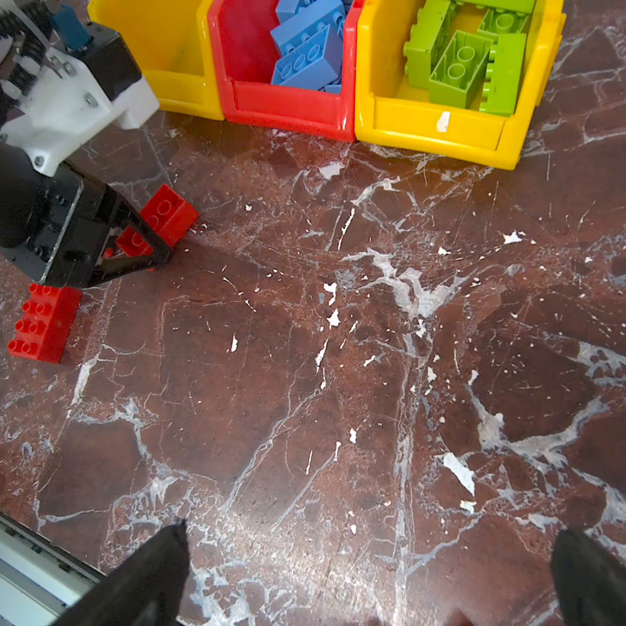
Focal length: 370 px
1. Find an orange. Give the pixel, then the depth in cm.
can't see any orange
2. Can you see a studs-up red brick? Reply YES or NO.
YES
